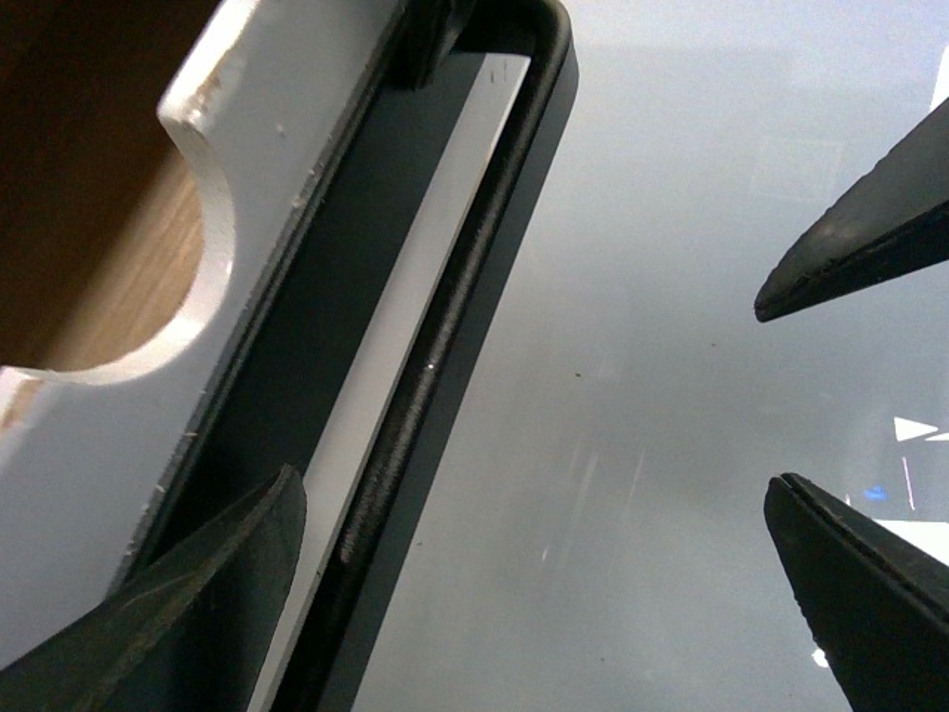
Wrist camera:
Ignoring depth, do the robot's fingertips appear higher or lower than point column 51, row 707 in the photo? Higher.
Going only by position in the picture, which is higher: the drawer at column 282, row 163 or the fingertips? The drawer at column 282, row 163.
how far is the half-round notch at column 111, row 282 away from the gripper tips 17 centimeters.
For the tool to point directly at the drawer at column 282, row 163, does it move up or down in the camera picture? Up.
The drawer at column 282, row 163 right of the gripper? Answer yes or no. No.
